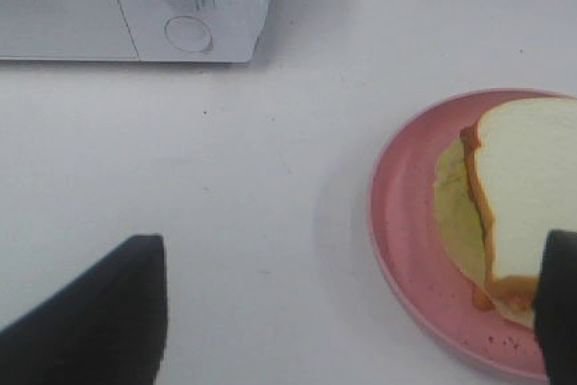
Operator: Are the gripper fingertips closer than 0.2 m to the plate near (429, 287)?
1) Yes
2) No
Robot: 2
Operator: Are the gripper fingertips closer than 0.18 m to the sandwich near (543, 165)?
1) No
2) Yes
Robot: 1
